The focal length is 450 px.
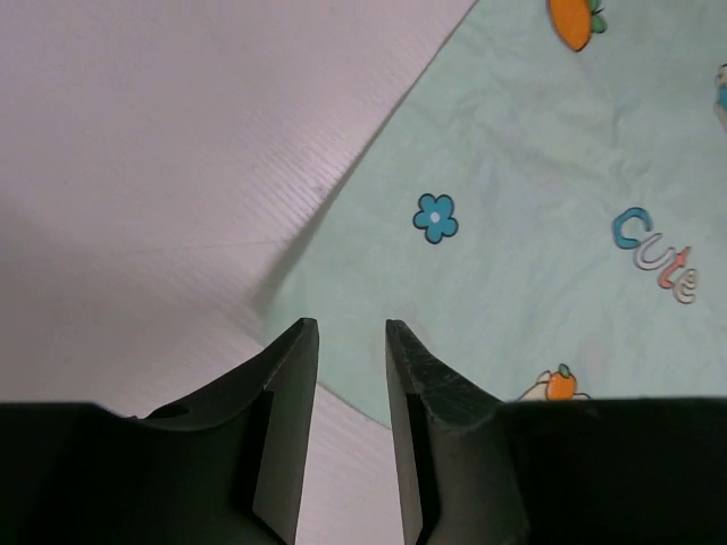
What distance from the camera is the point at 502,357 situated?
0.254 meters

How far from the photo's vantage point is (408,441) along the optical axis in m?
0.088

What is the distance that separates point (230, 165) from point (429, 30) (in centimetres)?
11.5

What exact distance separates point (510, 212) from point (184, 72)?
171 mm

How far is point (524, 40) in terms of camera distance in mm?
232

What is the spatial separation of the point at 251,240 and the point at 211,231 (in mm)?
16

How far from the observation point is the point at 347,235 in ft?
0.671

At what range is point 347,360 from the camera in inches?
8.40

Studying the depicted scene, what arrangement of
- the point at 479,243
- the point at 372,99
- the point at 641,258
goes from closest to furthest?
the point at 372,99 → the point at 479,243 → the point at 641,258

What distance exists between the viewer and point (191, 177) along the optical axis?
174 millimetres

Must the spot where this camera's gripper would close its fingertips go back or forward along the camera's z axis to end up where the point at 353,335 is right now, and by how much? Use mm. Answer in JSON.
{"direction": "forward", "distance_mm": 64}

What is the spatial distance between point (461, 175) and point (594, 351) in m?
0.154

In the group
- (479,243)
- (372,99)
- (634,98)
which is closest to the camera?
(372,99)

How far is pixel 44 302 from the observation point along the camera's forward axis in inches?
6.24

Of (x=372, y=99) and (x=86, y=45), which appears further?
(x=372, y=99)

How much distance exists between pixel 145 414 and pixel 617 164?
0.954 feet

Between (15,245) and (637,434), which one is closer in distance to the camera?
(637,434)

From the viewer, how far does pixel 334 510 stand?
22.2cm

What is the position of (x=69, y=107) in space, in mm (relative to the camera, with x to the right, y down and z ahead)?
(-104, -60, 154)

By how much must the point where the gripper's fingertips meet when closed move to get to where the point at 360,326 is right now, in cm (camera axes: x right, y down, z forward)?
(0.3, 0.7, 6.4)

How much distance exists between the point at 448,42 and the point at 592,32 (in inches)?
3.97

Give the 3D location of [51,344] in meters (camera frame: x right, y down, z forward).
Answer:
(-0.116, 0.024, 0.161)

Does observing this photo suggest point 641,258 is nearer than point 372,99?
No

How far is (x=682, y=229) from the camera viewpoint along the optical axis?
0.308 m

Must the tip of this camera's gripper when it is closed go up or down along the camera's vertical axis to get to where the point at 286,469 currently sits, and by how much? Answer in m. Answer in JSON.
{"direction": "down", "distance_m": 0.028}

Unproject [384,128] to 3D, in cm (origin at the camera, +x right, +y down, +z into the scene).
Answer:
(0.8, -6.9, 20.5)

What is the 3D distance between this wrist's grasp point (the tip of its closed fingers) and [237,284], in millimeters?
63
